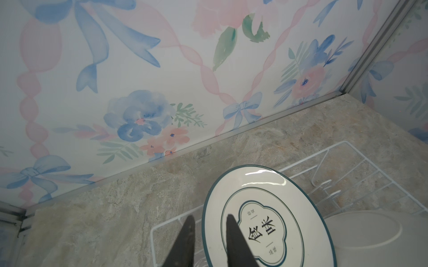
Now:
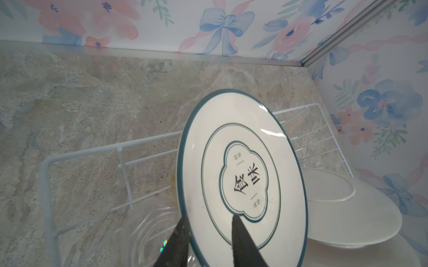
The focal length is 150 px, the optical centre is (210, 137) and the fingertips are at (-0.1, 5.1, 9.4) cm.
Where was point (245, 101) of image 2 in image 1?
[252, 170]
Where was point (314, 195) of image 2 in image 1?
[350, 240]
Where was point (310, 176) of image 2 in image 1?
[349, 220]
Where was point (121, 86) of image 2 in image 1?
[183, 174]
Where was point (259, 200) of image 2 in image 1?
[275, 248]
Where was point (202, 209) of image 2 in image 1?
[221, 251]
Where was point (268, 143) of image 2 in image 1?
[284, 198]
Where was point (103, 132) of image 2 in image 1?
[176, 206]
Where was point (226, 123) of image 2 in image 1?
[238, 189]
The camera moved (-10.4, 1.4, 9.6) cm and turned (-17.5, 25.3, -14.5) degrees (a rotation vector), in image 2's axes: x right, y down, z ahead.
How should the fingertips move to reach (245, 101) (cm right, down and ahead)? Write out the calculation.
In image 1: (252, 170)
Lens distortion: small
With the camera's turn undone = (252, 170) rotated by (17.5, -25.3, 14.5) degrees = (181, 124)
Disparity in x = 181 - 245 = -64 px
Pixels from centre = 181 - 210 = -29 px
Depth = (focal length · move right - pixels from centre · move ahead) / disparity = (150 · (-10.4) - (-29) · 9.6) / (-64) = (-1560 - (-278.4)) / (-64) = -1281.6 / (-64) = 20.0 cm
Right of the camera ≈ 4.7 cm
Down from the camera ≈ -4.4 cm
From the fingertips = (right, down, depth) - fingertips = (4.7, -4.4, 20.0) - (-0.1, 5.1, 9.4) = (4.8, -9.5, 10.6) cm
Between the fingers? no
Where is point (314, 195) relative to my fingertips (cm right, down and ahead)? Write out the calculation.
In image 1: (350, 240)
Lens distortion: small
With the camera's turn undone = (350, 240) rotated by (17.5, -25.3, 14.5) degrees = (234, 184)
Disparity in x = 234 - 314 = -80 px
Pixels from centre = 234 - 210 = 24 px
Depth = (focal length · move right - pixels from centre · move ahead) / disparity = (150 · (-10.4) - 24 · 9.6) / (-80) = (-1560 - 230.4) / (-80) = -1790.4 / (-80) = 22.4 cm
Right of the camera ≈ 15.6 cm
Down from the camera ≈ 8.1 cm
From the fingertips = (right, down, depth) - fingertips = (15.6, 8.1, 22.4) - (-0.1, 5.1, 9.4) = (15.7, 3.0, 13.0) cm
Between the fingers? no
